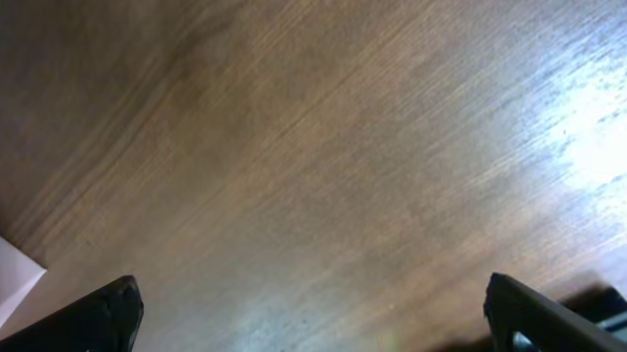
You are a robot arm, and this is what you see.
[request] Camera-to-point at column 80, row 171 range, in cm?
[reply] 27.0 cm
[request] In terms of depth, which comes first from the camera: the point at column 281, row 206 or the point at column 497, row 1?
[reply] the point at column 497, row 1
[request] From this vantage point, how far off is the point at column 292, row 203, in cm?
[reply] 25.6 cm
